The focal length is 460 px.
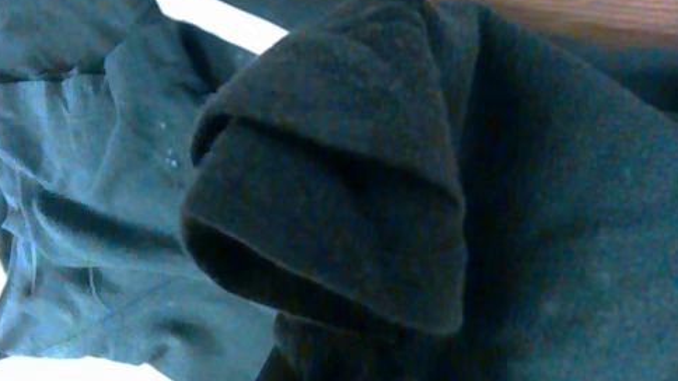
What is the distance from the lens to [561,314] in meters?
0.144

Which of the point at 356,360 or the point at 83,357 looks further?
the point at 83,357

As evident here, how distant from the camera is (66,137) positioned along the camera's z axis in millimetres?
241

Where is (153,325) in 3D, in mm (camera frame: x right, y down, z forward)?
(-103, 75, 248)

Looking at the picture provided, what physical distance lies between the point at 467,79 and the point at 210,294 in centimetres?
16.1

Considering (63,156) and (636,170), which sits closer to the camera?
(636,170)

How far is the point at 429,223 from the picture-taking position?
0.087m

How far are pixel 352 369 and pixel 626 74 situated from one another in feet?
0.416

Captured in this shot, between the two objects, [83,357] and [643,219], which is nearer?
[643,219]

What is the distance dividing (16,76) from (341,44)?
0.259 meters

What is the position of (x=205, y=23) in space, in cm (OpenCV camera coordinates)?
(-6.0, -7.5, 20.0)

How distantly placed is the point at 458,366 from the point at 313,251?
0.339 ft

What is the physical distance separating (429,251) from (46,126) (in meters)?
0.248

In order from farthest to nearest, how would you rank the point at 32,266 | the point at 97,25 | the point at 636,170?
the point at 32,266
the point at 97,25
the point at 636,170

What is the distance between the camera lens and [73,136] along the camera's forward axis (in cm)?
23.7

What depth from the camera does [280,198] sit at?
0.253 feet

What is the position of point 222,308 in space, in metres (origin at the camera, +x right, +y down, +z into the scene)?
(-0.059, 0.059, 0.227)

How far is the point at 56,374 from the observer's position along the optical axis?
32.4 centimetres

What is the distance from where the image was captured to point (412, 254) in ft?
0.280

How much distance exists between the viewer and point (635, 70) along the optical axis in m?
0.140

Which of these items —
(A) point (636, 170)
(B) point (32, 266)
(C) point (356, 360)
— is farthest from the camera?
(B) point (32, 266)

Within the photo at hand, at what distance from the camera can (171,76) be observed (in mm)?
201

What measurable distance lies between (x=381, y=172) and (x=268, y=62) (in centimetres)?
3.0
